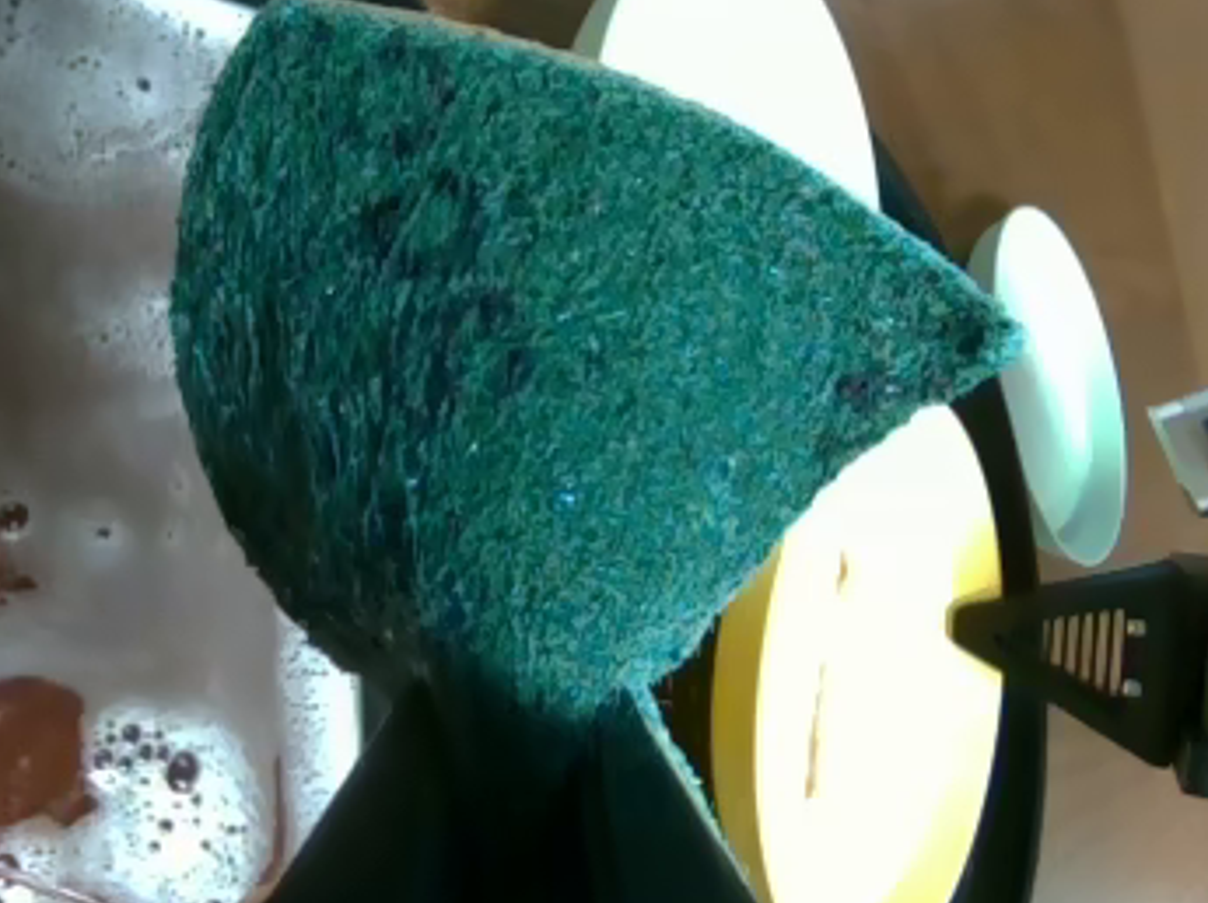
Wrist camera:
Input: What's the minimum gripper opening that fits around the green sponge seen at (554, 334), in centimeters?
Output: 5.6 cm
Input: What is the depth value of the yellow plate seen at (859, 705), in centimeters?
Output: 39.2 cm
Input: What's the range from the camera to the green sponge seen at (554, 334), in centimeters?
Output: 8.6 cm
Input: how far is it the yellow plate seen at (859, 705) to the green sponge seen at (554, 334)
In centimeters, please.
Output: 35.2 cm
